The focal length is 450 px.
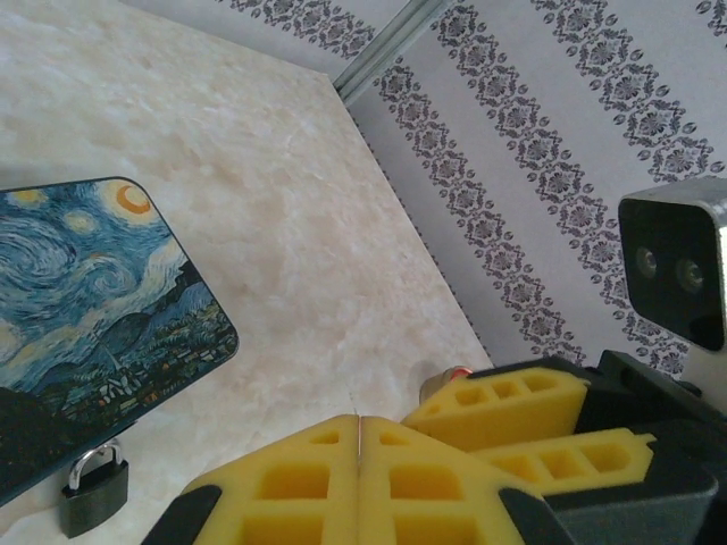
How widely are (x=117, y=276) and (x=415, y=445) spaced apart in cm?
21.1

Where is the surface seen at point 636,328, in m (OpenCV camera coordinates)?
(0.399, 0.075, 0.630)

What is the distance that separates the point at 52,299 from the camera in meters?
0.207

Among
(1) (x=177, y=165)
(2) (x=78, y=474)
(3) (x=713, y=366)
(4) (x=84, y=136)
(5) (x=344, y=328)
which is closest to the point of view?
(3) (x=713, y=366)

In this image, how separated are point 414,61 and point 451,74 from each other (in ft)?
0.244

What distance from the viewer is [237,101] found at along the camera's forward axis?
0.534 meters

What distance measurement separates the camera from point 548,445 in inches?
4.60

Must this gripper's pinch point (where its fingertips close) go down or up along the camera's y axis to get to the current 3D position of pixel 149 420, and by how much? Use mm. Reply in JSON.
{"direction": "down", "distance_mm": 59}

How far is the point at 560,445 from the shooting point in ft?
0.380

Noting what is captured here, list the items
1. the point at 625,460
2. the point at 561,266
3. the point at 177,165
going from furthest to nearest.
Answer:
the point at 561,266, the point at 177,165, the point at 625,460

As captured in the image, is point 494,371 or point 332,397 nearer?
point 494,371

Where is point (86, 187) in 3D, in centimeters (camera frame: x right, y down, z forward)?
(-15.0, -4.9, 24.7)

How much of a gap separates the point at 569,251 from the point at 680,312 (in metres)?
0.580

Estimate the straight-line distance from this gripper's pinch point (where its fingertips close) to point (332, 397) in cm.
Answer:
32.6

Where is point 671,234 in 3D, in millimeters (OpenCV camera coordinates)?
(91, -12, 127)

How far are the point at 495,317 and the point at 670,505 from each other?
0.666 metres

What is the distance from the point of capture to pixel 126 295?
23.4 cm

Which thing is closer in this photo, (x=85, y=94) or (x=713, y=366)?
(x=713, y=366)

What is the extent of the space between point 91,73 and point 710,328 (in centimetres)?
47.0

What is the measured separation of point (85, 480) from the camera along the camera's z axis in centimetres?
22.4

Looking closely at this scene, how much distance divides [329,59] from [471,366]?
0.545 m

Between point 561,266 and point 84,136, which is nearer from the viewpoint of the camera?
point 84,136

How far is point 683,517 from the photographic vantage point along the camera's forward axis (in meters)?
0.096

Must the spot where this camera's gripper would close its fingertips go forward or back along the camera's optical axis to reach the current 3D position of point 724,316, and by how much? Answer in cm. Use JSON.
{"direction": "forward", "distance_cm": 2.2}

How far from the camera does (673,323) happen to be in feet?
0.449

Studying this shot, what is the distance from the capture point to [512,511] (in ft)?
0.190

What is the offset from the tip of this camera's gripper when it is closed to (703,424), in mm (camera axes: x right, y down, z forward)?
(93, 6, 26)
